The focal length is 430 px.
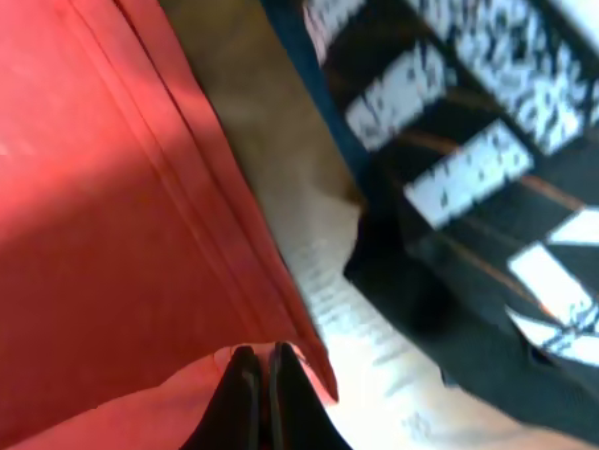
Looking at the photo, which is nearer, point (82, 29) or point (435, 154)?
point (435, 154)

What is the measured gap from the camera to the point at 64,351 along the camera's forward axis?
7.47 inches

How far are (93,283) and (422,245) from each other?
0.469ft

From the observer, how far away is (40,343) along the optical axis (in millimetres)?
187

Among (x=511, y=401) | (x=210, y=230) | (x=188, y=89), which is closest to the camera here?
(x=511, y=401)

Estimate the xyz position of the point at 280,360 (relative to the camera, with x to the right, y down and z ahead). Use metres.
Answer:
(-0.004, 0.026, 0.083)

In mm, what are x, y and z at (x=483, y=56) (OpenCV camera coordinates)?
(31, -29, 75)

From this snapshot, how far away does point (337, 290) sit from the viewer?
186 millimetres

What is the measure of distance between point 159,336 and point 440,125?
0.521ft

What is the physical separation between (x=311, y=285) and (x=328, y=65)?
11.2cm

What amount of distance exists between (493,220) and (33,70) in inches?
6.43

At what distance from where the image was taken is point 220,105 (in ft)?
0.521

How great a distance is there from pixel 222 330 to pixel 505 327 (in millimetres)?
121

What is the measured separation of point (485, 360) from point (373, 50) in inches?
3.43

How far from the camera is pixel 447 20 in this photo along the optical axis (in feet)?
0.246

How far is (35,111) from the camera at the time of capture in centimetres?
15.7

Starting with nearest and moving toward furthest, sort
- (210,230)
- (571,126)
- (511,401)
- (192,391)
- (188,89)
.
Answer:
(571,126) < (511,401) < (188,89) < (210,230) < (192,391)

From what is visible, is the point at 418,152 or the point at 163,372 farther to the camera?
the point at 163,372

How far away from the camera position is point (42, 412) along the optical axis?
0.198 meters

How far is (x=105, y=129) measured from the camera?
16.2 cm

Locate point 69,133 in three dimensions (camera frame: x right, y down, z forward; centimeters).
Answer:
(-9.1, -3.6, 16.1)

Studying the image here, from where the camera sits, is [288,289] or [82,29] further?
[288,289]

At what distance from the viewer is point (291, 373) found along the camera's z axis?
7.7 centimetres
